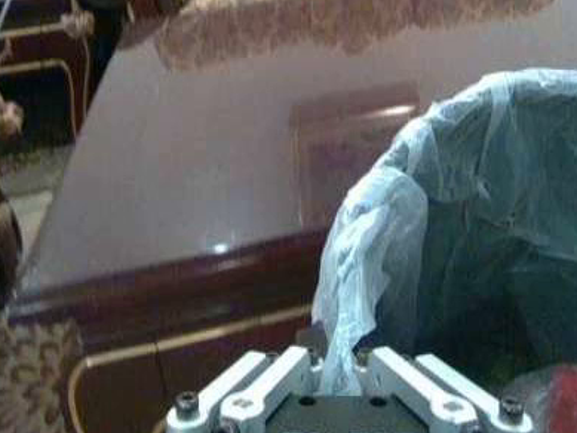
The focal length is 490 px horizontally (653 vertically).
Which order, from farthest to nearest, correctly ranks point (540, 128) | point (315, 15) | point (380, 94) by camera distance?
point (315, 15) → point (380, 94) → point (540, 128)

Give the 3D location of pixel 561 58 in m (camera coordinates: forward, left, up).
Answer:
(0.793, -0.465, 0.202)

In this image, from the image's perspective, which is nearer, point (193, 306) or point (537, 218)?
point (537, 218)

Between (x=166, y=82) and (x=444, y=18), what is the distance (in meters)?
0.59

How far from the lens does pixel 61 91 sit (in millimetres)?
1774

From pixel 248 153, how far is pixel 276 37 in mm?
421

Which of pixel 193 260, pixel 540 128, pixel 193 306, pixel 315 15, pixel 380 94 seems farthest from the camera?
pixel 315 15

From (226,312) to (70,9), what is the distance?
1371 mm

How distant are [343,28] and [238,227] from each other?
59.9cm

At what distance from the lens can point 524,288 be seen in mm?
312

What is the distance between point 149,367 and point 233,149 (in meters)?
0.24

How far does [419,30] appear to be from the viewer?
98.3 cm

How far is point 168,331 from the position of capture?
23.17 inches

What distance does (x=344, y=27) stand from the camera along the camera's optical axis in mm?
1037

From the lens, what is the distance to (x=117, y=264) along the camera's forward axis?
0.52 metres

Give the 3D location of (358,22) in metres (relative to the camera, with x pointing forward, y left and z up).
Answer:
(1.051, -0.154, 0.323)

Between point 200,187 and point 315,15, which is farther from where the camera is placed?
point 315,15

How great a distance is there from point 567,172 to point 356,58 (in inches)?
25.68

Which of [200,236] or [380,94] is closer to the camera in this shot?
[200,236]

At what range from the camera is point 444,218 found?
11.30 inches

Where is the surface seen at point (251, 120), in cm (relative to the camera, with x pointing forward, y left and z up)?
(74.2, 5.7, 11.2)

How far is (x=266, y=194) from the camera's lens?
58.9 centimetres

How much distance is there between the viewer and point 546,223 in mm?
290
